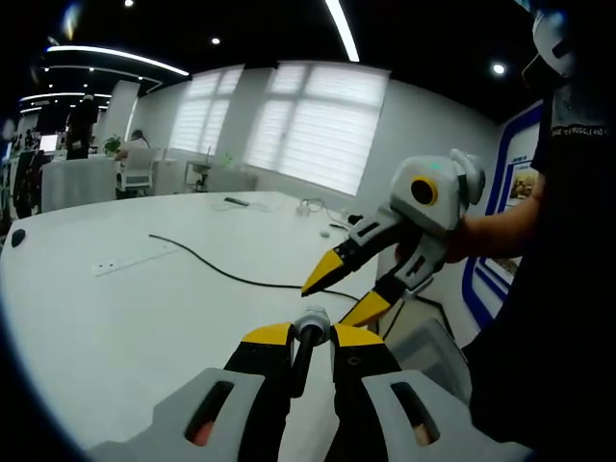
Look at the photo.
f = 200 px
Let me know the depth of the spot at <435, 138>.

about 74.1 in

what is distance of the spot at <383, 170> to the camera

about 86.8 in

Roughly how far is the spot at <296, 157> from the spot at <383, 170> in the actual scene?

about 44.9 in

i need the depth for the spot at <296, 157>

about 101.9 in

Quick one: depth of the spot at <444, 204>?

about 5.7 in

